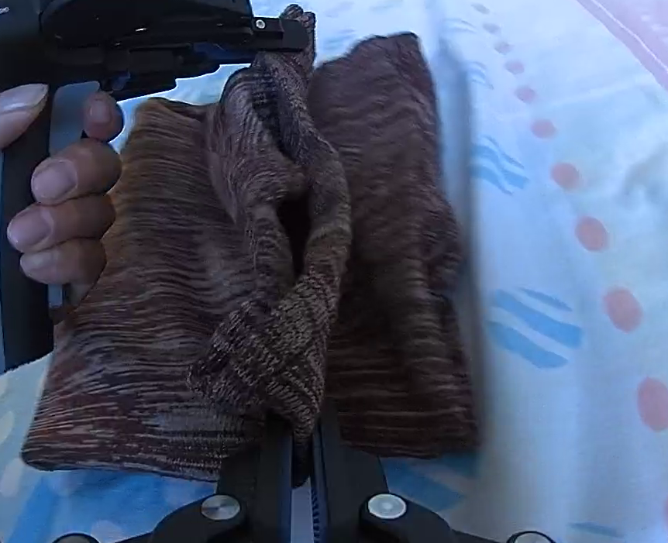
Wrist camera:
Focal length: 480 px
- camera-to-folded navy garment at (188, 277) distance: Not visible.
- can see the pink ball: 0.
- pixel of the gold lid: Not in view.
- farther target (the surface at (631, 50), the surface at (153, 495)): The surface at (631, 50).
